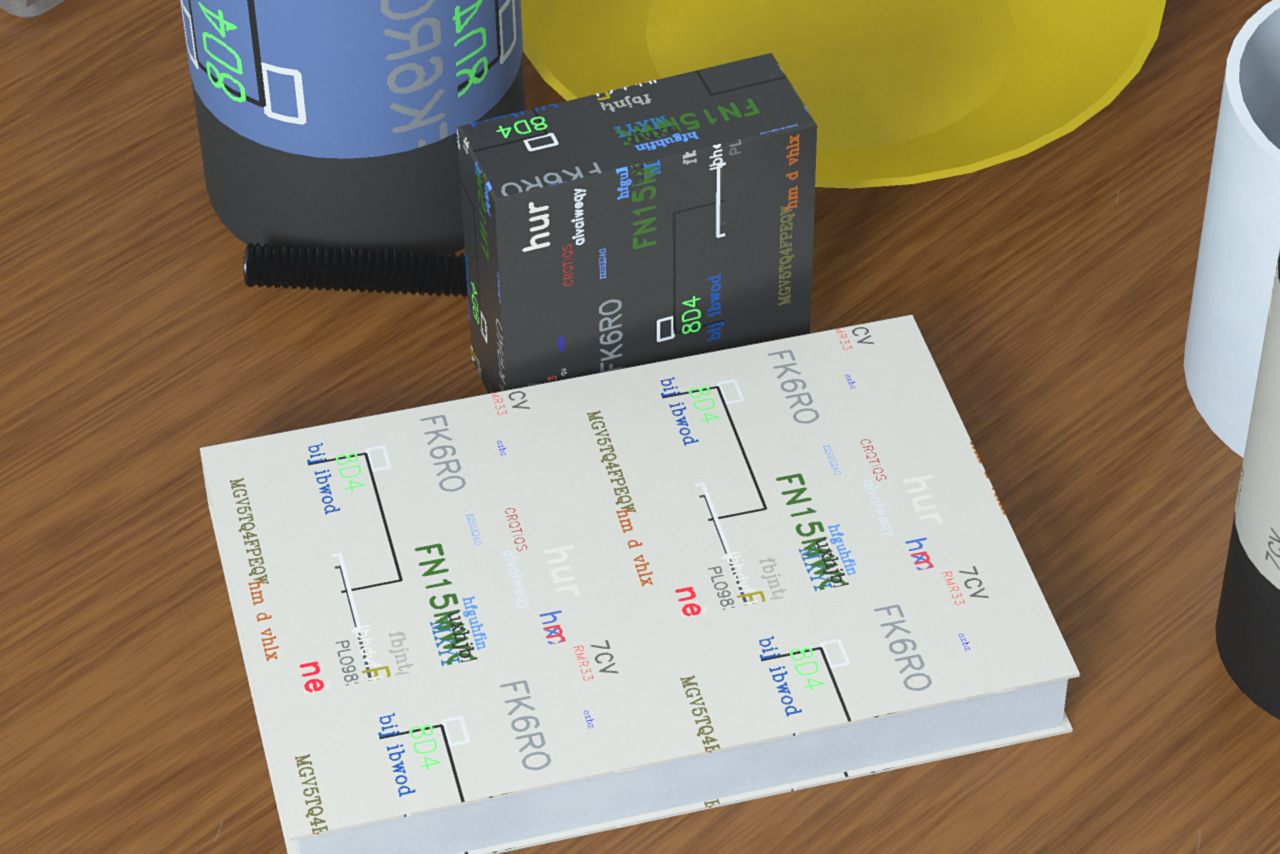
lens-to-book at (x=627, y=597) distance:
0.749 m
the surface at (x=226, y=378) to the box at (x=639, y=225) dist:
0.122 m
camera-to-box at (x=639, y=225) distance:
0.781 m
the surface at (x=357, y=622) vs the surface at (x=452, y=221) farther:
the surface at (x=452, y=221)
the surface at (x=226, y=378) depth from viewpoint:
0.832 m
